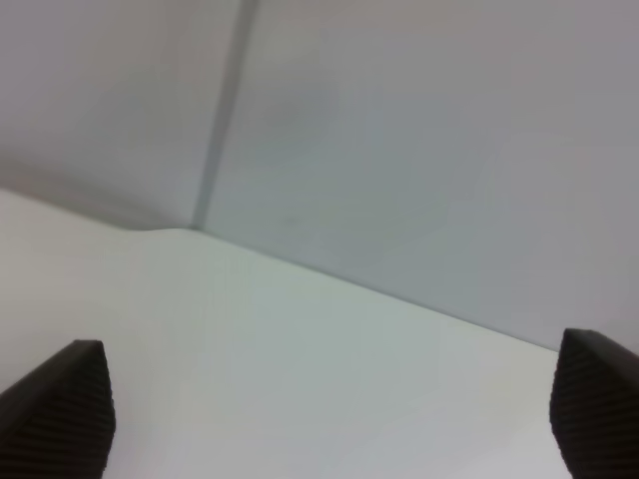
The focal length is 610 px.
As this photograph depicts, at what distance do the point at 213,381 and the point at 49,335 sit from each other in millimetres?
110

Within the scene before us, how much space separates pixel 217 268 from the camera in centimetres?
48.0

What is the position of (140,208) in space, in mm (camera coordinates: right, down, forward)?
(-155, -28, 521)

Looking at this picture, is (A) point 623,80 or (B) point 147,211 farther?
(B) point 147,211

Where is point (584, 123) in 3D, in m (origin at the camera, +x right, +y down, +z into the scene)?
(0.166, -0.074, 0.388)

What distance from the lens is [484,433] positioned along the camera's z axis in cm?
42.4

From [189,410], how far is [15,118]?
0.910 ft

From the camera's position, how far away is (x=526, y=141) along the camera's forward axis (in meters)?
0.41

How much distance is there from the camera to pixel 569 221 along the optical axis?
442mm

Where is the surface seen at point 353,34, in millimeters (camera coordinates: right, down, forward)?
(20, -128, 379)

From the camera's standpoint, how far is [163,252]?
1.573 feet

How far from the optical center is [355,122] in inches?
16.56

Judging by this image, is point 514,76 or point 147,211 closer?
point 514,76

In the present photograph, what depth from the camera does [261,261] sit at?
0.50 meters

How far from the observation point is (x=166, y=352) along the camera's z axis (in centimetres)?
41.0

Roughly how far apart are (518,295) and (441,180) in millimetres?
129

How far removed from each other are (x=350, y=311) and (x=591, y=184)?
0.646ft

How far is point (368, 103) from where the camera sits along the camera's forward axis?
1.342 ft

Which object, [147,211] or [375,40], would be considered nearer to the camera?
[375,40]

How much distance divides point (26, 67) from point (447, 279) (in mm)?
362

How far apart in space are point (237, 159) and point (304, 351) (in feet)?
0.51
